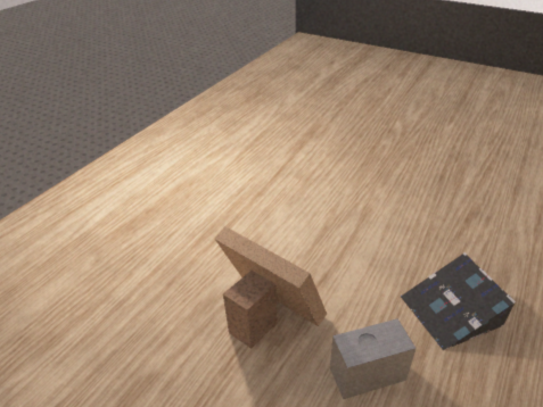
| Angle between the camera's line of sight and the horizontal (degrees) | 37 |
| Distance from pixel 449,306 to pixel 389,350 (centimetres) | 16 |
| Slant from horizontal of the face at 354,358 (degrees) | 1 |
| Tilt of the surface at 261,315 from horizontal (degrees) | 90 |
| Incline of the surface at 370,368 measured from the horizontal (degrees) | 90 |
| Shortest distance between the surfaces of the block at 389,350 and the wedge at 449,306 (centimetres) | 7 |
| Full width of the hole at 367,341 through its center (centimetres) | 2 |
